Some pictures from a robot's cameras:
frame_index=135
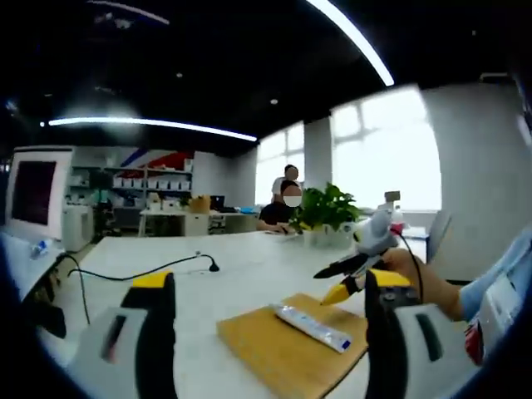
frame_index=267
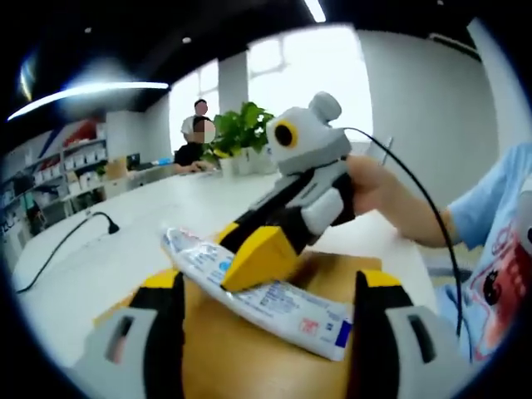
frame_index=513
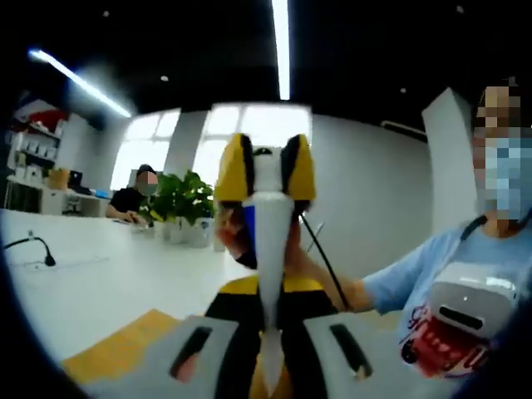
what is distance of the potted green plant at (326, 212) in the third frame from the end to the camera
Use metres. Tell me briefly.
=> Close to 0.9 m.
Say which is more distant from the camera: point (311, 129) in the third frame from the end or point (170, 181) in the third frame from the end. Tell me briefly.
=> Farther: point (170, 181) in the third frame from the end
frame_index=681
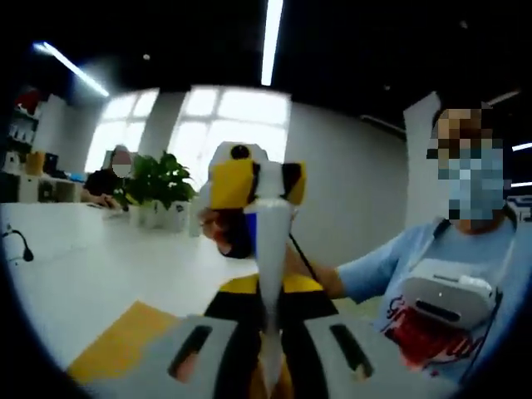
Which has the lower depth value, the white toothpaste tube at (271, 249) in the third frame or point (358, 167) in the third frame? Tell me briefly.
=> The closer one is the white toothpaste tube at (271, 249) in the third frame.
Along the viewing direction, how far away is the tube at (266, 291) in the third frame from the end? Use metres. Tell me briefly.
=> That's 0.1 m.
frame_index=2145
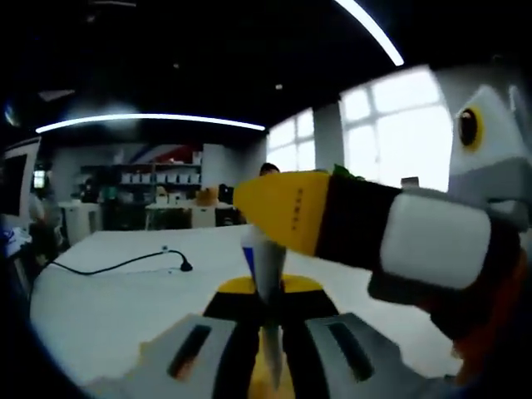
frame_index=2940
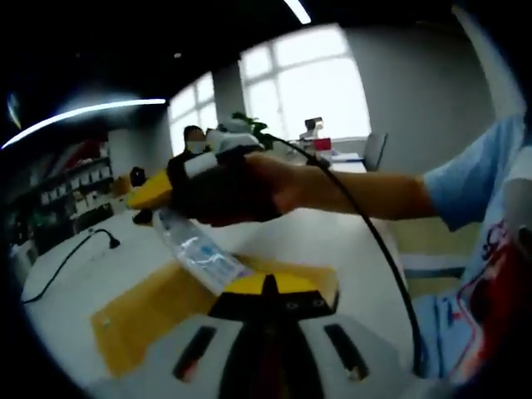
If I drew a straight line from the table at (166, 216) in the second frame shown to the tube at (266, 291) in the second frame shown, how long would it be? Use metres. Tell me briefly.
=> 0.4 m
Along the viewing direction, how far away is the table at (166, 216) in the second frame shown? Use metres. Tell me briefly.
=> The depth is 0.4 m.
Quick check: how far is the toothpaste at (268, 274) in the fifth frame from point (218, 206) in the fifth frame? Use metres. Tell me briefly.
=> Best guess: 2.9 m.
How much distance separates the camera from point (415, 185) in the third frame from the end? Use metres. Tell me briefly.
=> Somewhere near 1.9 m.
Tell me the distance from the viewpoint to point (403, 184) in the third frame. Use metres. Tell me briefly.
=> Close to 2.2 m.
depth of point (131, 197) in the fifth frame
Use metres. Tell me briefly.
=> 3.6 m, roughly.
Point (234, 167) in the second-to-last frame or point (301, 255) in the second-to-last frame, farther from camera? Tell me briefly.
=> Farther: point (234, 167) in the second-to-last frame
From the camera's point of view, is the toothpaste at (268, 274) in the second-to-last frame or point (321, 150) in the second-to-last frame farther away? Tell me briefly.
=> Probably point (321, 150) in the second-to-last frame.
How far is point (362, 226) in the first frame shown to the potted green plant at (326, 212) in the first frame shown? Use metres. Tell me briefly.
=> Estimated: 0.7 m.
